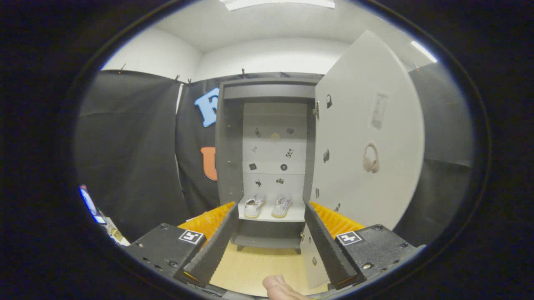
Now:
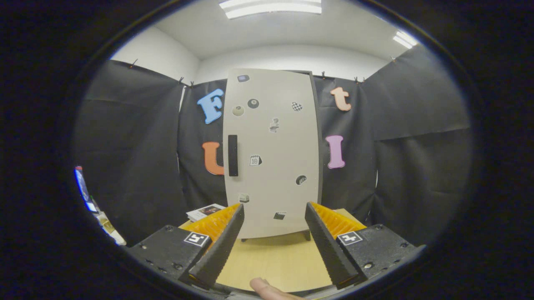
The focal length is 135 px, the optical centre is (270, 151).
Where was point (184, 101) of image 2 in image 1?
[181, 101]
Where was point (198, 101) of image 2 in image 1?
[196, 102]
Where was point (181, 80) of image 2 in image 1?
[177, 78]
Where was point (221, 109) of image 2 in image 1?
[216, 111]
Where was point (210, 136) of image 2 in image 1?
[209, 139]
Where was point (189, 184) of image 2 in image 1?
[189, 188]
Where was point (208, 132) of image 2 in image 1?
[207, 135]
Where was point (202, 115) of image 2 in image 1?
[200, 117]
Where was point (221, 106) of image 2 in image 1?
[217, 108]
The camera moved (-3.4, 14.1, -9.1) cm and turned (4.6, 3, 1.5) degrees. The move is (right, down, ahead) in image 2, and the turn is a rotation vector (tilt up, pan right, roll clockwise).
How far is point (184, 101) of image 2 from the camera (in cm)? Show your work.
In image 1: (181, 101)
Lens distortion: too large to triangulate
Depth ≈ 105.3 cm
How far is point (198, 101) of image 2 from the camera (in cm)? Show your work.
In image 1: (196, 102)
Lens distortion: too large to triangulate
Depth ≈ 108.9 cm
